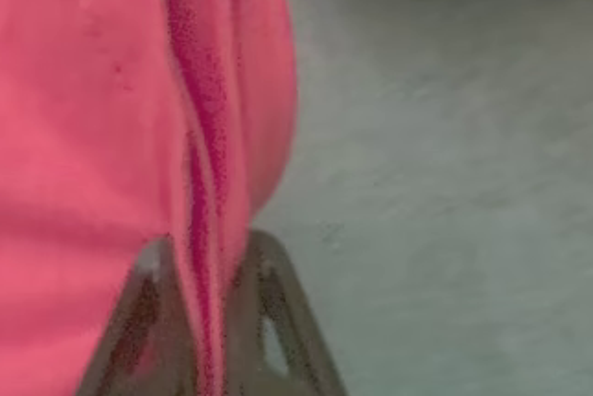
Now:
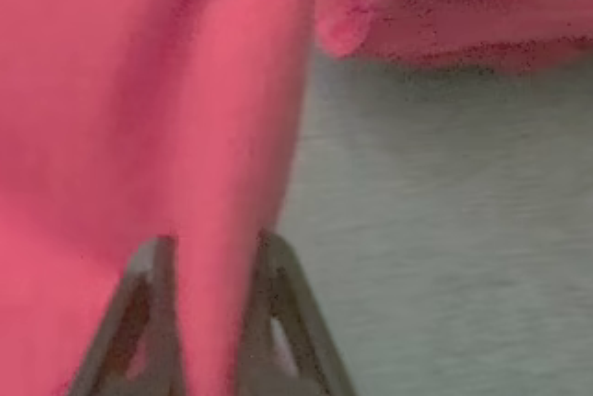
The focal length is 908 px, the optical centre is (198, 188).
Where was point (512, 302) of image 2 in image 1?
[511, 226]
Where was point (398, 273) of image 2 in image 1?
[381, 194]
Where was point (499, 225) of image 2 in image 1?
[497, 138]
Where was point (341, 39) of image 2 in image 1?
out of view
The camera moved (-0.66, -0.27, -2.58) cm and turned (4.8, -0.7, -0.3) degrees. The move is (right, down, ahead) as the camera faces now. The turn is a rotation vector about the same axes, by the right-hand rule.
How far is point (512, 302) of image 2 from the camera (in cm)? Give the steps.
Match in image 1: (511, 226)
Lens distortion: small
Without the rotation = (511, 226) rotated by (-4.8, 0.7, 0.3) degrees = (525, 305)
Parallax in x = 525 - 512 = 13 px
Pixels from centre = 525 - 198 = 327 px
Depth = (focal length * move right - pixels from centre * move ahead) / parallax = (908 * (-0.66) - 327 * (-2.58)) / 13 = (-599.28 - (-843.66)) / 13 = 244.38 / 13 = 18.8 cm
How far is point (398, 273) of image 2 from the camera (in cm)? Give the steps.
Match in image 1: (381, 194)
Lens distortion: small
Without the rotation = (381, 194) rotated by (-4.8, 0.7, 0.3) degrees = (393, 271)
Parallax in x = 393 - 398 = -5 px, too small to triangulate
Depth ≈ 19.6 cm
